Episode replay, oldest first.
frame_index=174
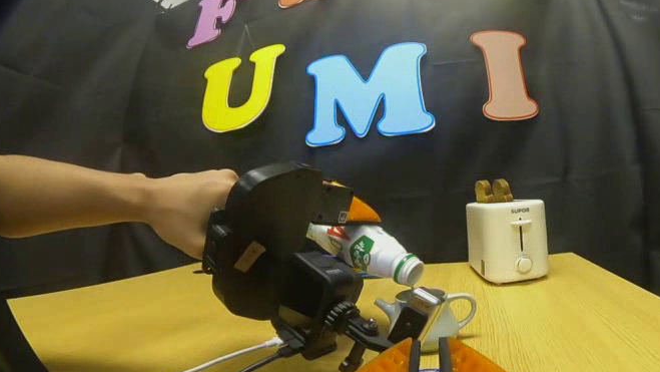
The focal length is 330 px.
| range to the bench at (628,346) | 154 millimetres |
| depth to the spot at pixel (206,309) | 502 millimetres |
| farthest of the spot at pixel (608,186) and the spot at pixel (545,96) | the spot at pixel (545,96) |
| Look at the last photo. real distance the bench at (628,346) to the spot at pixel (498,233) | 334 millimetres |
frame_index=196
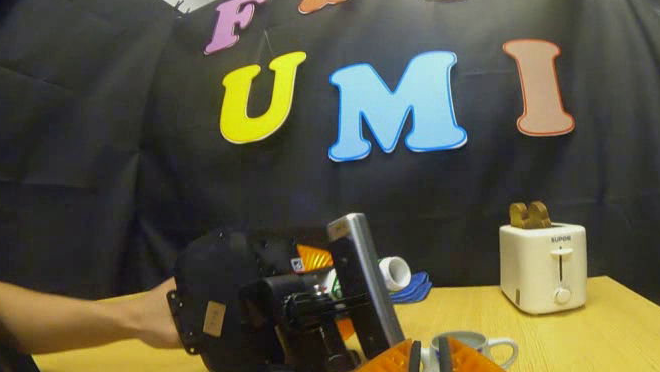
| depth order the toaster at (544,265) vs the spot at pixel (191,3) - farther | the spot at pixel (191,3) |
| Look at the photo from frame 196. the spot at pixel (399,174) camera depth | 752 millimetres |
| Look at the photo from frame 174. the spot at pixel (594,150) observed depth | 566 millimetres |
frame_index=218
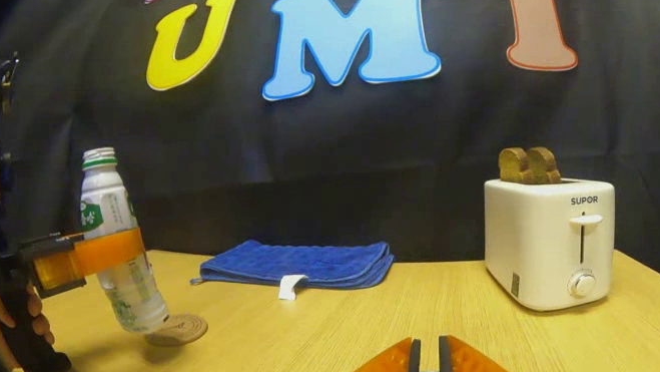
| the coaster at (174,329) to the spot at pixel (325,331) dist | 201 millimetres |
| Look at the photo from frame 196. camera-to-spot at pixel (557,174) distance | 597 millimetres |
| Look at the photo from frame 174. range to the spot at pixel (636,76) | 444 millimetres |
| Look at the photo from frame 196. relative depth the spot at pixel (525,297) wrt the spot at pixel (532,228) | -66 millimetres |
